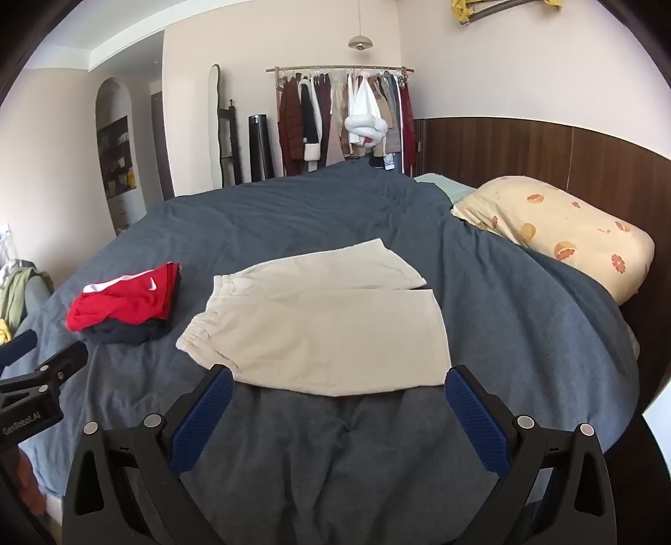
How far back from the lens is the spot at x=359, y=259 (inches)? Around 22.8 inches.
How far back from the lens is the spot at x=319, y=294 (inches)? Around 17.2 inches.
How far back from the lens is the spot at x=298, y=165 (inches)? Around 65.9 inches.
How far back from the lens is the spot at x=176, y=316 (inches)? Around 17.0 inches.
